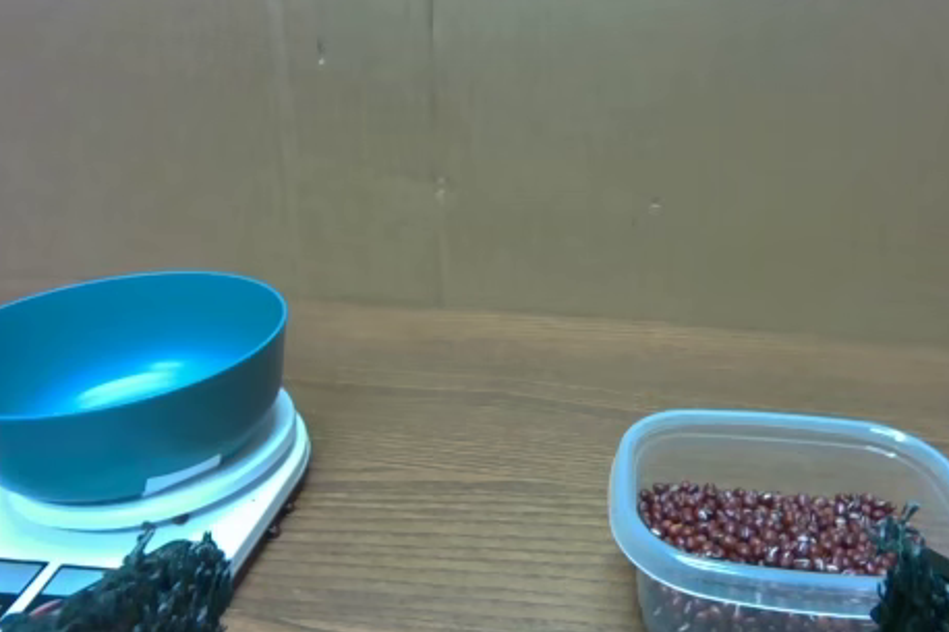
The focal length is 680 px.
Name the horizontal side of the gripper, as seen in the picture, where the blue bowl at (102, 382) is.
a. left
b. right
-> a. left
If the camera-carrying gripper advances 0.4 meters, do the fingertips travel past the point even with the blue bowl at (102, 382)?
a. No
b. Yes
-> b. Yes
